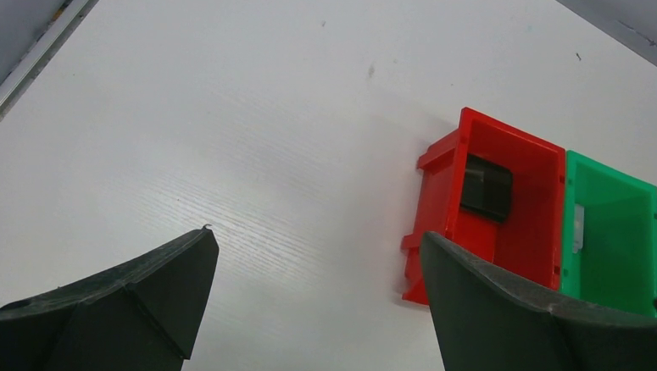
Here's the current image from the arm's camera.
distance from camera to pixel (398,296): 14 inches.
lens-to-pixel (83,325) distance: 3 inches.
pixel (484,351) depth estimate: 3 inches.
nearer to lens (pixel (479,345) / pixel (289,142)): Pixel (479,345).
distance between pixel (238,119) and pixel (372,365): 10 inches.
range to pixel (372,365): 13 inches.
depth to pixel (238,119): 14 inches.
